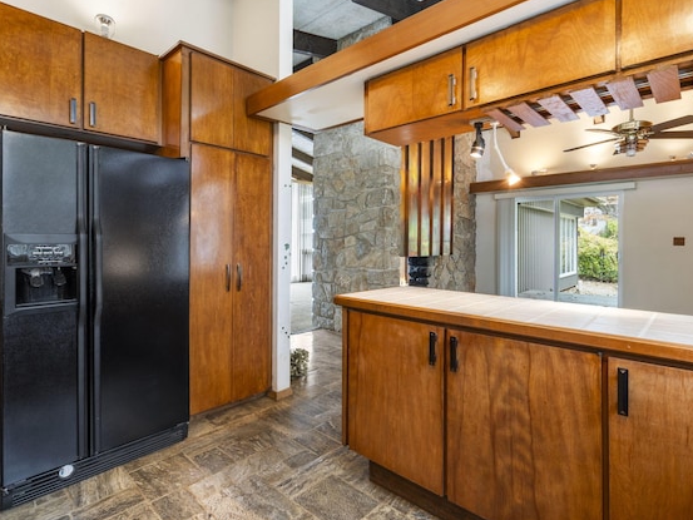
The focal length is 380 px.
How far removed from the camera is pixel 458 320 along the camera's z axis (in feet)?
5.22

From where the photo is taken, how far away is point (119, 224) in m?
2.14

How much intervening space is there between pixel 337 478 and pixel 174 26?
3515 millimetres

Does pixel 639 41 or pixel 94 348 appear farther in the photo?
pixel 94 348

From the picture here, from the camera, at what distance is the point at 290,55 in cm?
312

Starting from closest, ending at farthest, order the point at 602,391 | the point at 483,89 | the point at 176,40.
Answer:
the point at 602,391 → the point at 483,89 → the point at 176,40

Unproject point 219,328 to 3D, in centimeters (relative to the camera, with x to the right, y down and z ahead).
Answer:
(-91, 50, 274)

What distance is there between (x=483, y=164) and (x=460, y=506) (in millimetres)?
5957

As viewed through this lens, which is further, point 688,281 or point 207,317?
point 688,281

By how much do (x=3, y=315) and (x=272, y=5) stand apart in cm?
285

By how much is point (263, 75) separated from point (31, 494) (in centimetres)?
297

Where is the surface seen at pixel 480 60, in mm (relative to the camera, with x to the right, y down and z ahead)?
(632, -938, 1778)

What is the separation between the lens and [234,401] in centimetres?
288

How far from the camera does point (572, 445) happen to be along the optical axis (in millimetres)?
1323

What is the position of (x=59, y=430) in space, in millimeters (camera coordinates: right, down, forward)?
(-1475, 877, 1954)

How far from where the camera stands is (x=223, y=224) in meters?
2.75

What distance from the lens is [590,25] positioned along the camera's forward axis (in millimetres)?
1463

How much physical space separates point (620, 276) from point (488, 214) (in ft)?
7.00

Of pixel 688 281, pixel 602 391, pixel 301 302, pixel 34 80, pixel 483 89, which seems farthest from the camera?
pixel 301 302

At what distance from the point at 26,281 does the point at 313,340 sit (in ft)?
11.9

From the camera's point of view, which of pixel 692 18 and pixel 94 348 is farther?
pixel 94 348

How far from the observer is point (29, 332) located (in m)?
1.88

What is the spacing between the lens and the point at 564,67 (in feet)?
5.01
